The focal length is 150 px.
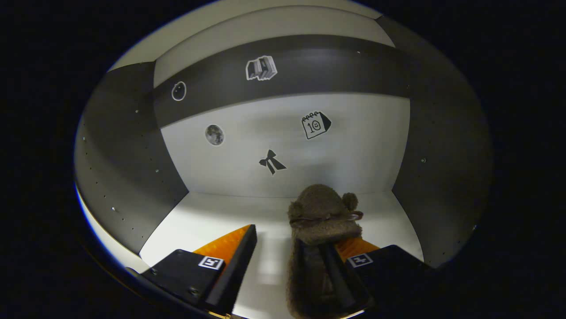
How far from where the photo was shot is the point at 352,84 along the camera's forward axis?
0.499 ft

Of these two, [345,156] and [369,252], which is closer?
[369,252]

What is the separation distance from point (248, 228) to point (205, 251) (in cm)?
6.2

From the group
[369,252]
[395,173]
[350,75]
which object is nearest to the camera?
[369,252]

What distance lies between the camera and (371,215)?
19.2cm

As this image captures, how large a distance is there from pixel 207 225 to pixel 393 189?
1.245 ft

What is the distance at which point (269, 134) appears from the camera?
0.209 metres

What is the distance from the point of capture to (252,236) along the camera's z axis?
5.06 inches

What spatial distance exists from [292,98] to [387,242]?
10.91 inches

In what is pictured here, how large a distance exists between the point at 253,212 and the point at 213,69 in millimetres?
294

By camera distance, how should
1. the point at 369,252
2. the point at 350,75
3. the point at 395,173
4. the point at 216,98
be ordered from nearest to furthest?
the point at 369,252, the point at 350,75, the point at 216,98, the point at 395,173

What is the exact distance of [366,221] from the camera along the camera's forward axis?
0.184 meters

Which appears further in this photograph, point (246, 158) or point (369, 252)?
point (246, 158)

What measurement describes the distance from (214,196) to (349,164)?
299mm

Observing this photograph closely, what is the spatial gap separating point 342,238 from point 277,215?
15.2 centimetres

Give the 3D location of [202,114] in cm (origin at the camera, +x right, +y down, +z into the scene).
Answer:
(-14.1, -9.5, 20.1)

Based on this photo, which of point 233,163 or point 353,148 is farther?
point 233,163

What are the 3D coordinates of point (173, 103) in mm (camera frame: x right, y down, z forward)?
(-221, -134, 191)

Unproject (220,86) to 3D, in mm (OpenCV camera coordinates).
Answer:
(-99, -137, 173)

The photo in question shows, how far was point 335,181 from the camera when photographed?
23.8 cm

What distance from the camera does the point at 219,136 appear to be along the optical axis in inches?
8.63

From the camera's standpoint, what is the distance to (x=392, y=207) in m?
0.193

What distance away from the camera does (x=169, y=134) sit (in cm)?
22.9
